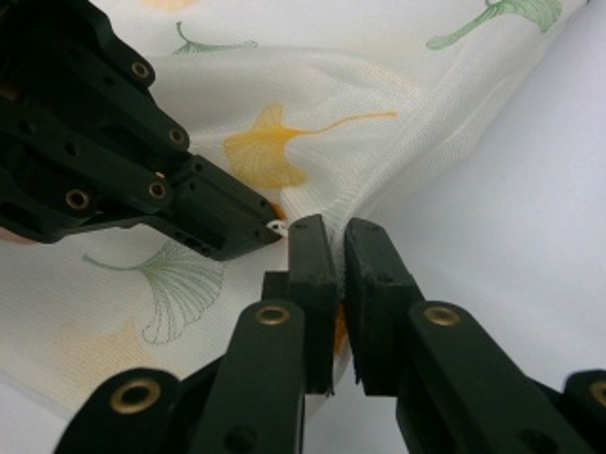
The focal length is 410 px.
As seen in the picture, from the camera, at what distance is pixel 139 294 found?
6.63 inches

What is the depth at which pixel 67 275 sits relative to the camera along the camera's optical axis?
17.2 centimetres

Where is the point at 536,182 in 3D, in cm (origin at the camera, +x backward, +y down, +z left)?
(-18.1, -2.0, -10.2)

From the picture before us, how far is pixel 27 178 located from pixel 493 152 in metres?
0.177

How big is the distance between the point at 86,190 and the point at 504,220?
158 mm

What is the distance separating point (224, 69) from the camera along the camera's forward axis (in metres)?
0.184

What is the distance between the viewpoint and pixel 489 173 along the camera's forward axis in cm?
18.3

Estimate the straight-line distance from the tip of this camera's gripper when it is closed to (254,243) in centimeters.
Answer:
2.7

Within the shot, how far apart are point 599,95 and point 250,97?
16.4 cm

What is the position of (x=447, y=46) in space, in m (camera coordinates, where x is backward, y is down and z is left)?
(-0.201, -0.089, -0.071)

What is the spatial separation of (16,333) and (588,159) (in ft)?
0.838

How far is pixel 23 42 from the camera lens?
10.1 centimetres

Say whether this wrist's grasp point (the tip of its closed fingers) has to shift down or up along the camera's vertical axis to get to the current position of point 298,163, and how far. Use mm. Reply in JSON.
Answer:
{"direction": "up", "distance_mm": 32}

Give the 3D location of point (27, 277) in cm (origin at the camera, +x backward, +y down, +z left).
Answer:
(-17.2, 2.1, 11.7)

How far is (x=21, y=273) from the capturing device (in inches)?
6.81

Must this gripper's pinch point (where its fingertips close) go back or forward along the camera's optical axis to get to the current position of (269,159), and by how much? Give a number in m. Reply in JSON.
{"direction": "forward", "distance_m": 0.059}

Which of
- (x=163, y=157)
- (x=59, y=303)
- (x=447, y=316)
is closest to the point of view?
(x=447, y=316)

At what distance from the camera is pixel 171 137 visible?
4.16 inches

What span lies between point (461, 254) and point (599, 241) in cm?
5.8

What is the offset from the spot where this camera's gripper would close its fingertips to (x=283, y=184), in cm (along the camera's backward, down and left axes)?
(-5.6, -2.4, 1.6)

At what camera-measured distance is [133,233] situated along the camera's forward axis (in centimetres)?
17.6

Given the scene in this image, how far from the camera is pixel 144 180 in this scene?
10.9cm

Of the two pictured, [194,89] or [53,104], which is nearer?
[53,104]

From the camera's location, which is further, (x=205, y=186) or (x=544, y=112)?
(x=544, y=112)

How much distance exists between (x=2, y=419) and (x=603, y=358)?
0.746 ft

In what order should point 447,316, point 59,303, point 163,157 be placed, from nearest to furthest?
1. point 447,316
2. point 163,157
3. point 59,303
